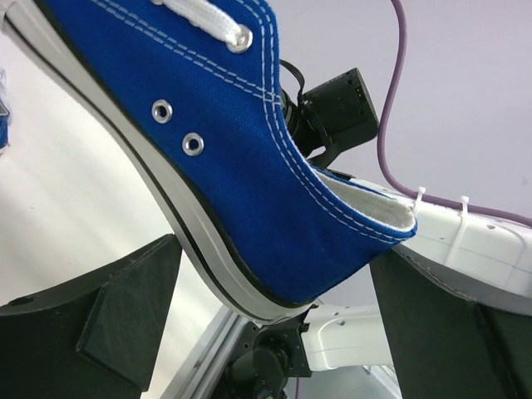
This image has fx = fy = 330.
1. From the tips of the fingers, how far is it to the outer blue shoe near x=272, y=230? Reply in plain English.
Measured from the fingertips, the outer blue shoe near x=272, y=230 is 32 mm away.
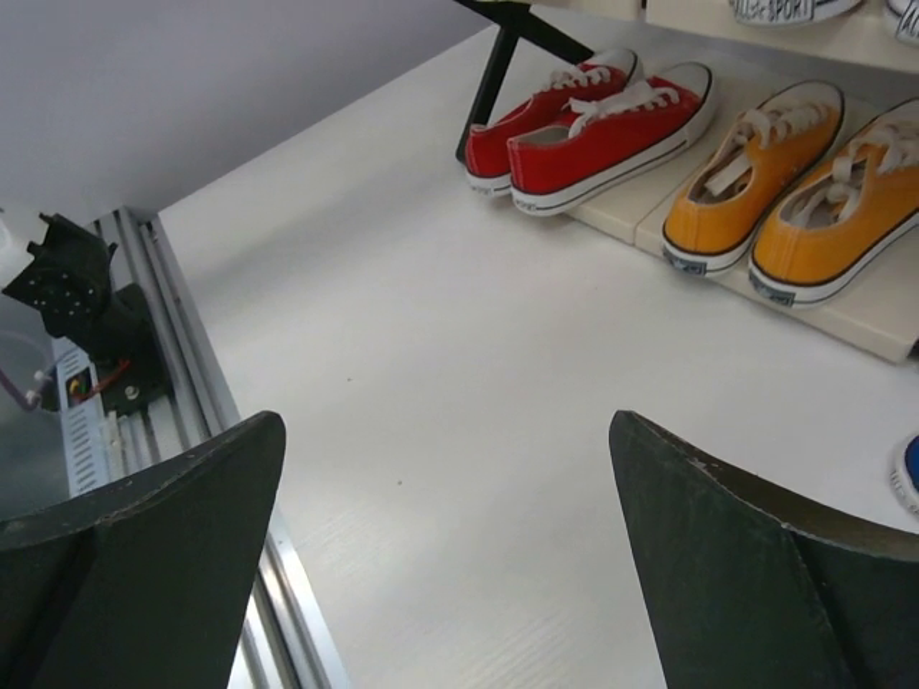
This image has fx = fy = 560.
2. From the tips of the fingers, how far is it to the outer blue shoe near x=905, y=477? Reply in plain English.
Measured from the fingertips, the outer blue shoe near x=905, y=477 is 349 mm away.
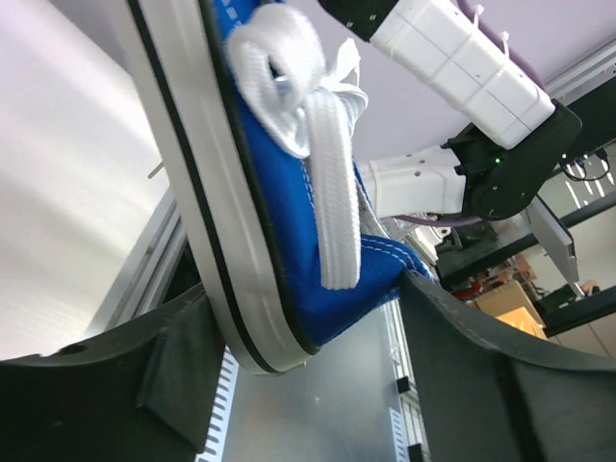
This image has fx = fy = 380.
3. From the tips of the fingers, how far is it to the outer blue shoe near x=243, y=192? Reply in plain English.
Measured from the fingertips, the outer blue shoe near x=243, y=192 is 61 mm away.
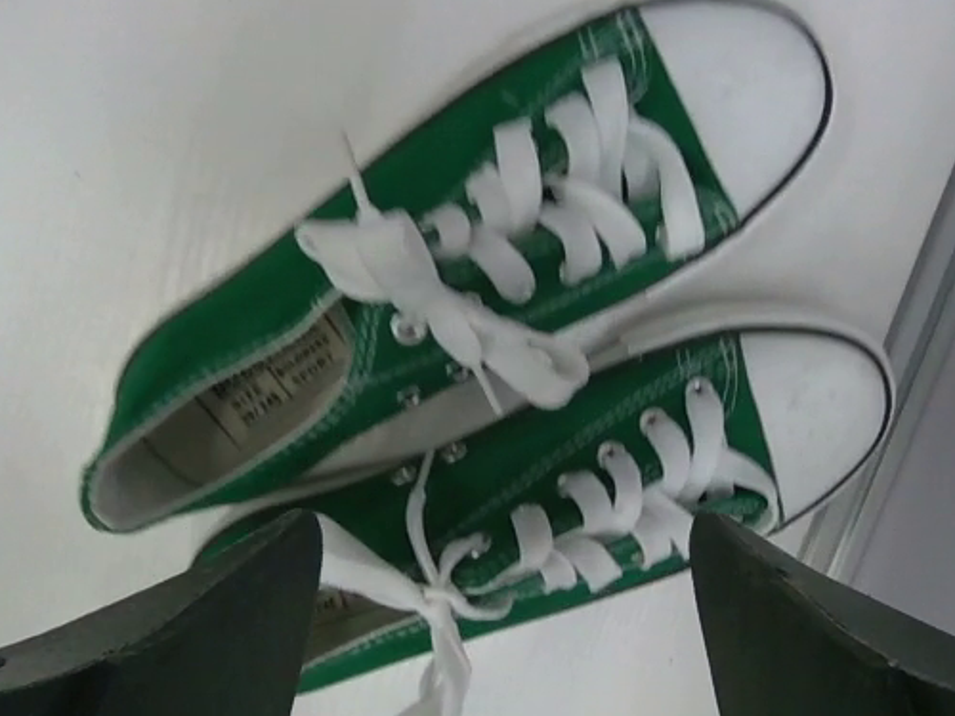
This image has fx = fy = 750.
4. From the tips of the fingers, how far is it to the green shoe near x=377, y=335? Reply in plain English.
Measured from the fingertips, the green shoe near x=377, y=335 is 73 mm away.
